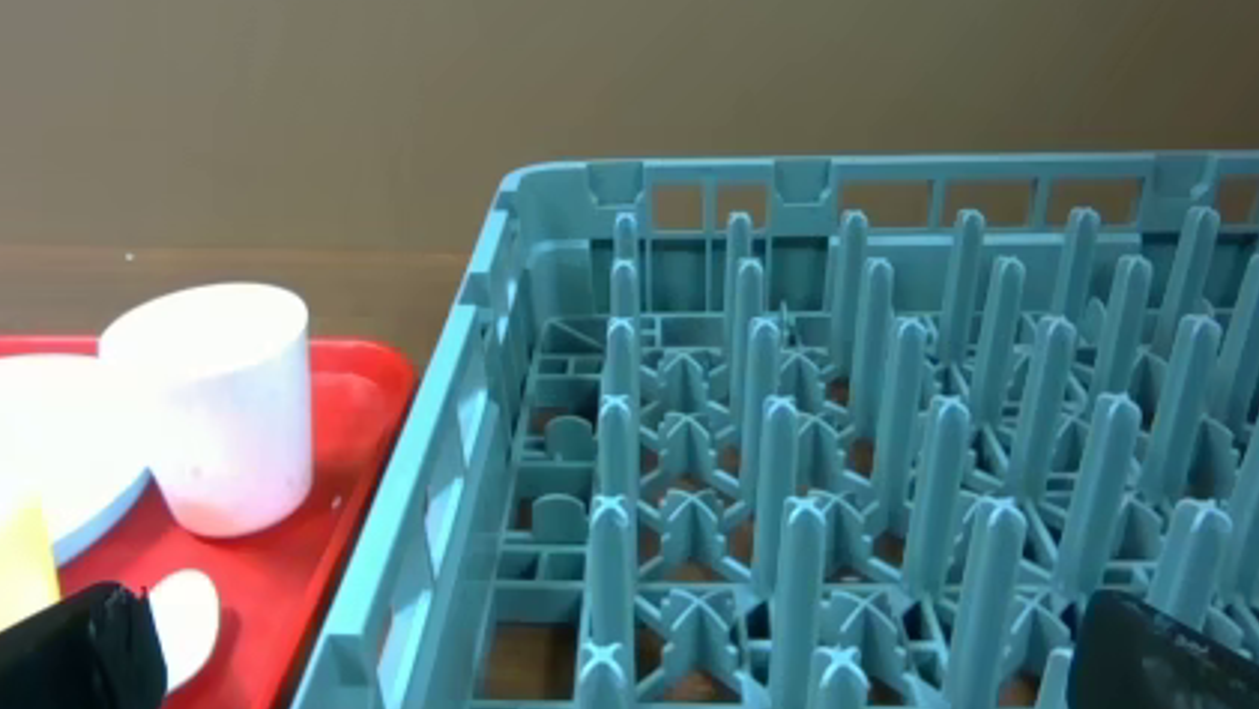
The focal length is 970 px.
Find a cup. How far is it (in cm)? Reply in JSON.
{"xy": [207, 345], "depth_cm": 37.3}
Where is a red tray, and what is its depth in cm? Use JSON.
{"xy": [273, 569], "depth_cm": 36.6}
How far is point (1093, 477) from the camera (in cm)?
33.0
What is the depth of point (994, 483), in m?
0.396
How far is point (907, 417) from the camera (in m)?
0.382
